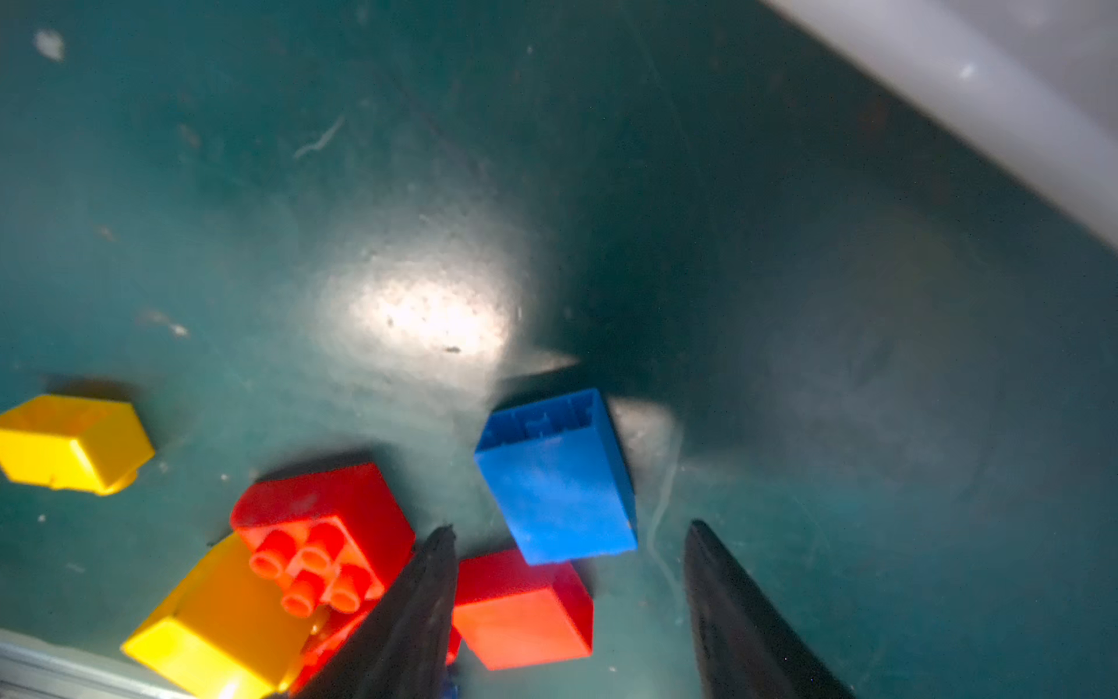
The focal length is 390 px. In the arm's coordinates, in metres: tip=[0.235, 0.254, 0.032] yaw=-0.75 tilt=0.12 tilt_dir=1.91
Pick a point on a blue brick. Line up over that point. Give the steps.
Blue brick: at (557, 479)
Where the gripper would land: (562, 535)
Gap right in the image ≈ -0.001 m
Gap up in the image ≈ 0.018 m
Image right, in the arm's axes = (cos(yaw), sin(yaw)) = (cos(-0.75), sin(-0.75)) = (0.732, -0.682)
Image up, in the arm's axes = (-sin(yaw), cos(yaw)) = (0.682, 0.732)
Move = gap right × image right + gap up × image up = -0.001 × (0.732, -0.682) + 0.018 × (0.682, 0.732) = (0.012, 0.014) m
New position = tip + move = (0.235, 0.254) + (0.012, 0.014) = (0.247, 0.268) m
Distance to move = √(0.012² + 0.014²) = 0.018 m
Already lined up (within 0.02 m)? 0.018 < 0.02, so yes
